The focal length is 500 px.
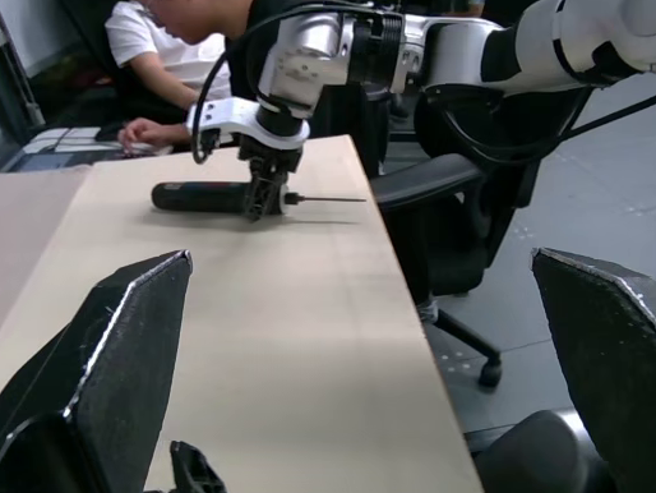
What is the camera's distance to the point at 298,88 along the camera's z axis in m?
0.453

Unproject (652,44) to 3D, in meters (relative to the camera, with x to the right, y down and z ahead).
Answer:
(0.186, -0.116, 0.284)

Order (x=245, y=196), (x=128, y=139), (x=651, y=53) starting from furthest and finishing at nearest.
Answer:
(x=128, y=139), (x=245, y=196), (x=651, y=53)

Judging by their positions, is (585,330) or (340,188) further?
(340,188)

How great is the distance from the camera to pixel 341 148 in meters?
0.723

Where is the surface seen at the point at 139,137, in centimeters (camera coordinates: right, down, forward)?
(-46.2, -26.8, 121.0)

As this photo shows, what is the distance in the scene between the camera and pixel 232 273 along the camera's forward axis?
51.0 cm

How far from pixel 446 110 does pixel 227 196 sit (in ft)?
0.894

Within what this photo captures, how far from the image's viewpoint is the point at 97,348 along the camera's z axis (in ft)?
0.210

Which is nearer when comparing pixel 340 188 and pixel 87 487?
pixel 87 487

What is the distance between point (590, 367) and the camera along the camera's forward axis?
0.279ft

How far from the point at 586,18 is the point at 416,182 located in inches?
21.29

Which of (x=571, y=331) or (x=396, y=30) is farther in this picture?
(x=396, y=30)

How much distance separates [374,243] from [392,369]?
167 millimetres

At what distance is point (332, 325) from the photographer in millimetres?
444

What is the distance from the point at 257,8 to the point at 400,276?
2.029ft

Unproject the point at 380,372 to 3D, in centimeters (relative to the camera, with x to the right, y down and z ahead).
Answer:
(4.1, 9.8, 39.8)

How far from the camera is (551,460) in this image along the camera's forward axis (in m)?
0.439

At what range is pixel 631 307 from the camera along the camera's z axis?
72 millimetres

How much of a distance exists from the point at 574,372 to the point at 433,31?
376 mm

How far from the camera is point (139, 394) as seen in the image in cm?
7.4

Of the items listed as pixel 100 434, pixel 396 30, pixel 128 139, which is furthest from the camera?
pixel 128 139

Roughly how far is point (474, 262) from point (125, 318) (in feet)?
3.355
